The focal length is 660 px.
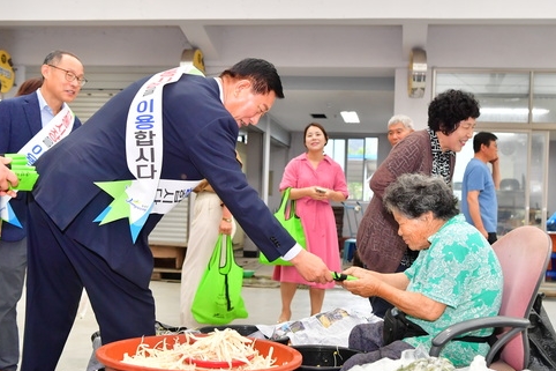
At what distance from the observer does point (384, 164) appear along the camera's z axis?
3.19 metres

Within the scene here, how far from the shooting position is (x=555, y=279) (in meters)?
9.26

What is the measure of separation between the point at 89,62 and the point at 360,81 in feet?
12.2

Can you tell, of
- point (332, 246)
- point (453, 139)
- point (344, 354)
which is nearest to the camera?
point (344, 354)

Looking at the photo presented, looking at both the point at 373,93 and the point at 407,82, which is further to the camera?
the point at 373,93

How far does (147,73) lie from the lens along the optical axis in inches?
354

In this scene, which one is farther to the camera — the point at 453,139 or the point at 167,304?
the point at 167,304

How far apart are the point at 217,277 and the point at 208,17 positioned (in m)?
4.21

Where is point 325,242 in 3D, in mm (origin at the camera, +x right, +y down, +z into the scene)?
(371, 437, 5098)

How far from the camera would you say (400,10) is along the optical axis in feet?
23.8

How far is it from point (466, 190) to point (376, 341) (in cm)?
282

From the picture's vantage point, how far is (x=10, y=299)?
3267 mm

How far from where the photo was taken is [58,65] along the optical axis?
322 cm

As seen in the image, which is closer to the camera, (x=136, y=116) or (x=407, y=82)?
(x=136, y=116)

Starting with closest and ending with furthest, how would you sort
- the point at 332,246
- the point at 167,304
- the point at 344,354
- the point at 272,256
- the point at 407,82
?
the point at 272,256 < the point at 344,354 < the point at 332,246 < the point at 167,304 < the point at 407,82

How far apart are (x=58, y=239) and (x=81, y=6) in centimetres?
641

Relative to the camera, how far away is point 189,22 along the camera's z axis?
7819 millimetres

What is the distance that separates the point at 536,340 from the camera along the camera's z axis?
266 centimetres

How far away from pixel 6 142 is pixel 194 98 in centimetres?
160

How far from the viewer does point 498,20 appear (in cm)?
716

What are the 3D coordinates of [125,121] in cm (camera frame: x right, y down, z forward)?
(-47, -20, 207)

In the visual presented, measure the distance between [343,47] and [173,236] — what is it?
11.0 feet

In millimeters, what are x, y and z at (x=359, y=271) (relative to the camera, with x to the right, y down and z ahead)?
(285, 300, 2307)
